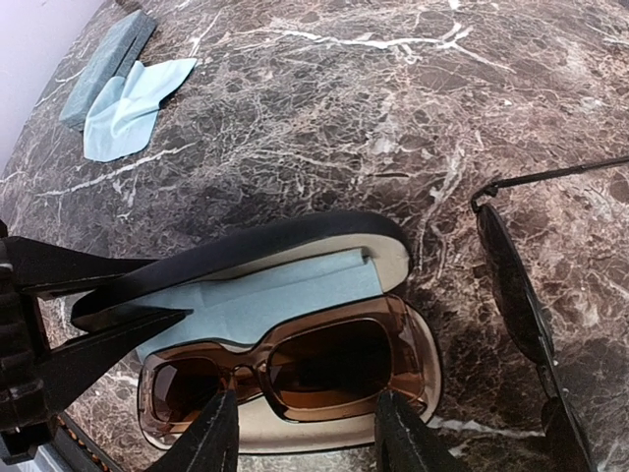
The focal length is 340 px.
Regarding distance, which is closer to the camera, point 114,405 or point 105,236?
point 114,405

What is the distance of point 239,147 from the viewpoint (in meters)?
0.214

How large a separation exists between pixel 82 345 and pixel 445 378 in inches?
5.97

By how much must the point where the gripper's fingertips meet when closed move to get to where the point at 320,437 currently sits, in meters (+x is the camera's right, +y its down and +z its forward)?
(0.006, 0.036, 0.038)

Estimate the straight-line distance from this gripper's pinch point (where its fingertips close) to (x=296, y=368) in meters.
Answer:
0.044

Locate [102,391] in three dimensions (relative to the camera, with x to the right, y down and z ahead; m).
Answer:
(-0.149, 0.113, 0.198)

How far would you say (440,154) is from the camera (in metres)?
0.162

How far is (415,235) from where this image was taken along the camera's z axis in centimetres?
15.5

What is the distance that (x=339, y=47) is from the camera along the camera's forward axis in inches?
8.31

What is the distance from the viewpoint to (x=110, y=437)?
18.5cm

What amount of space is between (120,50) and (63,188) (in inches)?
6.57

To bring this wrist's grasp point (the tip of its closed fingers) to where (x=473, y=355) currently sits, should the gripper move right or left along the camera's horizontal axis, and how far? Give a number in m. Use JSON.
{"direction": "right", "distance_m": 0.073}

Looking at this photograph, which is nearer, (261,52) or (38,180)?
(261,52)

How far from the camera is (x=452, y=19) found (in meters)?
0.185

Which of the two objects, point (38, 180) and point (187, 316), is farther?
point (38, 180)

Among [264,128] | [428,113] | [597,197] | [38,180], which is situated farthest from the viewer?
[38,180]

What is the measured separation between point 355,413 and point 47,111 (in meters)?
0.609

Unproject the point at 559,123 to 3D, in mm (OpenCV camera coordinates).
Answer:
(139, -62, 141)

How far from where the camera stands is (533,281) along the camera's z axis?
0.127m

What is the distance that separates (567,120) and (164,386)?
0.259 metres

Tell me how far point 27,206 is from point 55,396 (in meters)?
0.384

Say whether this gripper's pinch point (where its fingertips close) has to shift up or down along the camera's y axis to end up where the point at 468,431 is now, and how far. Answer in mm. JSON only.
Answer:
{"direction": "down", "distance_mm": 33}

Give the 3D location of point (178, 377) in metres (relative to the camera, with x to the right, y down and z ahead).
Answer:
(-0.064, 0.071, 0.153)

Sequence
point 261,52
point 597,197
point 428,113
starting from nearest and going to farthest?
point 597,197, point 428,113, point 261,52

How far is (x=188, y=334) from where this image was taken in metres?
0.153

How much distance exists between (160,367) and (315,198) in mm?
122

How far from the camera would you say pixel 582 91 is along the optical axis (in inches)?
5.45
